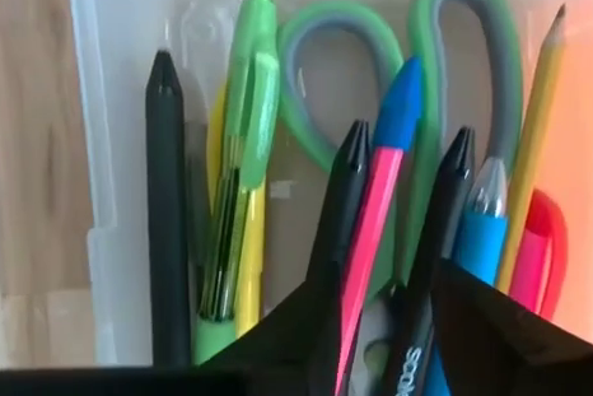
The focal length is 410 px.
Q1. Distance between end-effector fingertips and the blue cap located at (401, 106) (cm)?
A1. 4.5

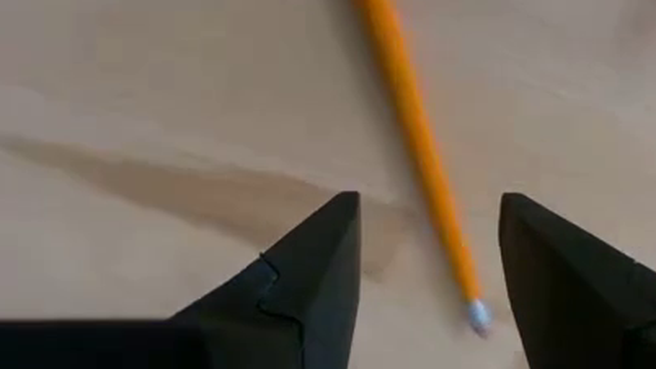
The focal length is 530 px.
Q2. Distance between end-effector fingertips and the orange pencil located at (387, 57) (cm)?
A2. 4.7

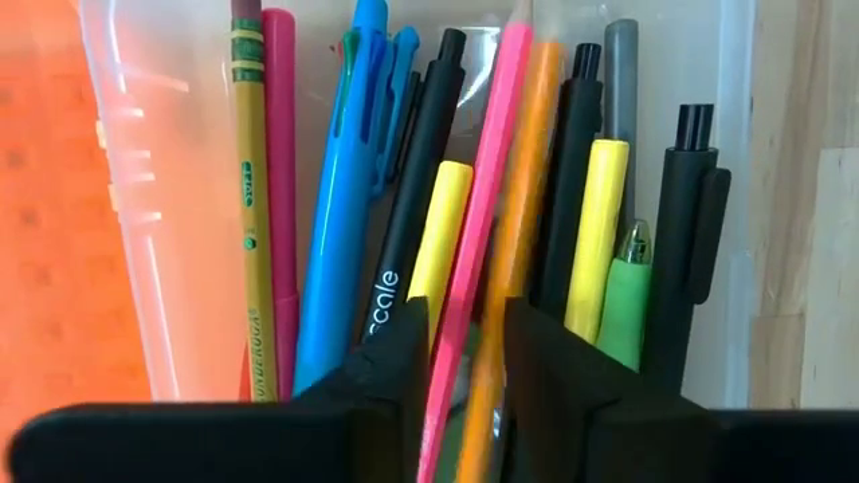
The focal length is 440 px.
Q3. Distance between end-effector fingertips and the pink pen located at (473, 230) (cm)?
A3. 2.3

